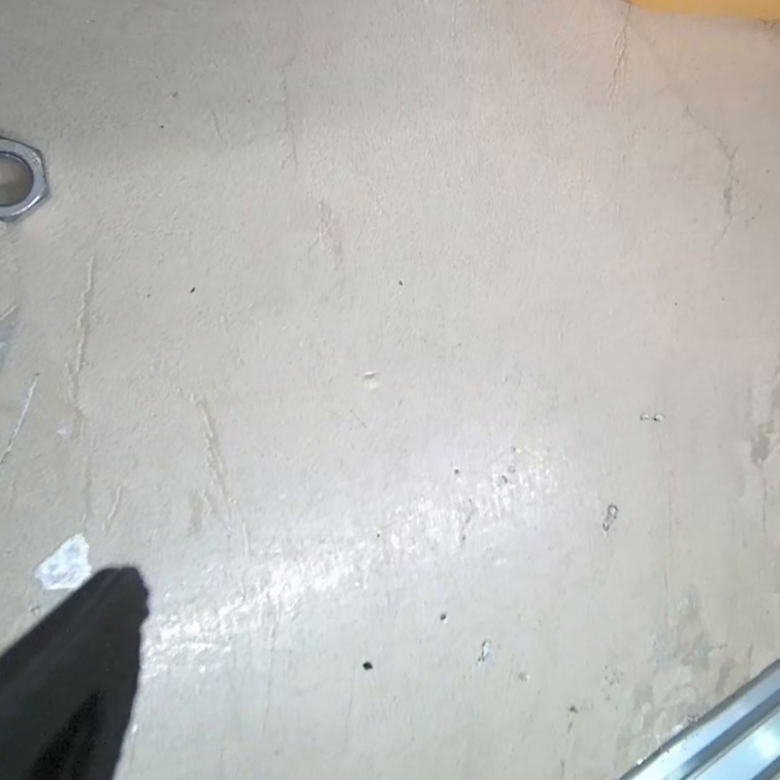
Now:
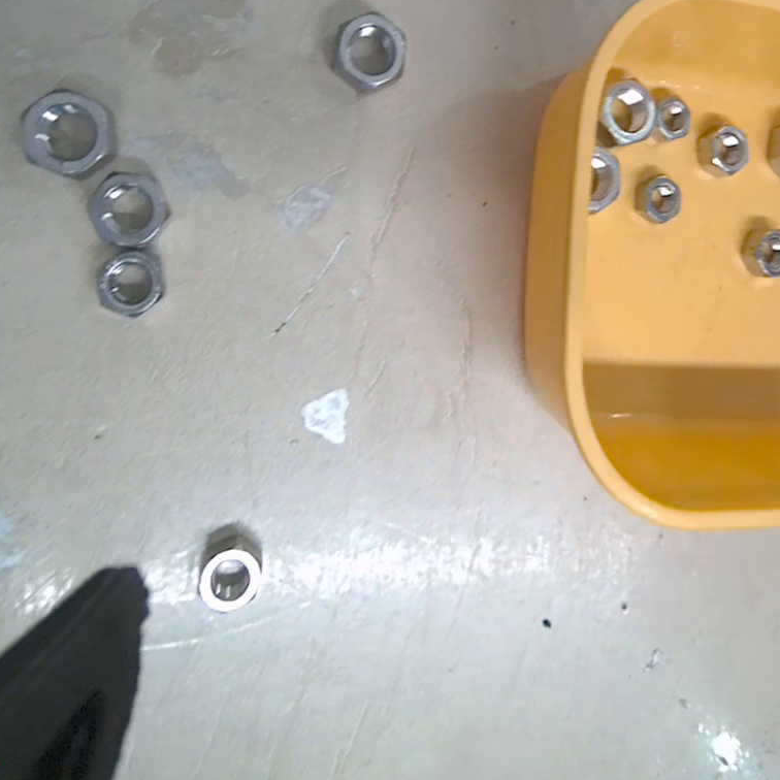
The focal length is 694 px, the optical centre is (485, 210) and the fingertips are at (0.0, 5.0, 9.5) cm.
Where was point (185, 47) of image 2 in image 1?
out of view
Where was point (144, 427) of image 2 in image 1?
out of view
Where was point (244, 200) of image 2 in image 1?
out of view
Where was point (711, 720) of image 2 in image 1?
[552, 680]
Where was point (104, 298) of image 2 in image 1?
out of view
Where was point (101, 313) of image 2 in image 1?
out of view
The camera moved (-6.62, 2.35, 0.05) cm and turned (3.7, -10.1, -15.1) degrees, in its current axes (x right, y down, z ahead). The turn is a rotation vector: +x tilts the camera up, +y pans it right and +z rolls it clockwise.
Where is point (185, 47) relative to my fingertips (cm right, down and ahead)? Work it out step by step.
Same point in image 1: out of view, so can't triangulate
Estimated depth ≈ 23.2 cm
Right of the camera ≈ -10.0 cm
Down from the camera ≈ -5.1 cm
Offset = (right, down, depth) − fingertips = (-10.0, -5.1, 23.2) − (0.0, 5.0, 9.5) = (-10.0, -10.1, 13.7) cm
Between the fingers? no
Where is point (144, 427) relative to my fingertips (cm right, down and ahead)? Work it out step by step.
Same point in image 1: out of view, so can't triangulate
Estimated depth ≈ 22.4 cm
Right of the camera ≈ -11.0 cm
Down from the camera ≈ 6.6 cm
Offset = (right, down, depth) − fingertips = (-11.0, 6.6, 22.4) − (0.0, 5.0, 9.5) = (-11.0, 1.6, 12.9) cm
Between the fingers? no
